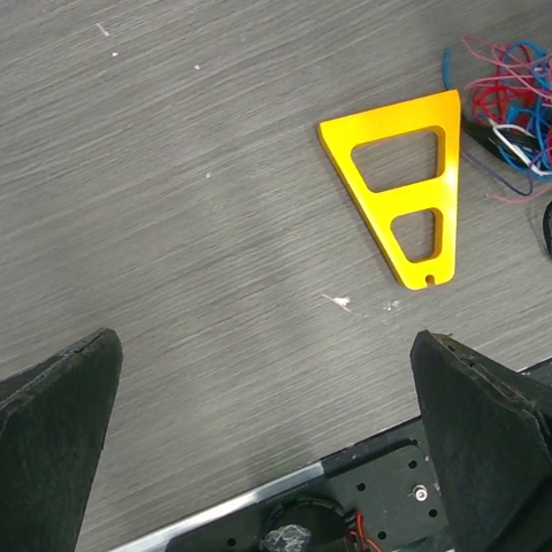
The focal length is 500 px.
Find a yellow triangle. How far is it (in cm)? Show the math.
Location: (430, 112)
Endpoints: (387, 106), (431, 284)
Apparent size = √((431 - 387)² + (284 - 106)²) = 183 px
True size ≈ 12.4 cm
Distance = focal length · true size / apparent size = 500 · 12.4 / 183 = 33.9 cm
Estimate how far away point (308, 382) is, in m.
0.356
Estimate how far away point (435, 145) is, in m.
0.346
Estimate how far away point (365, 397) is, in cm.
35.9
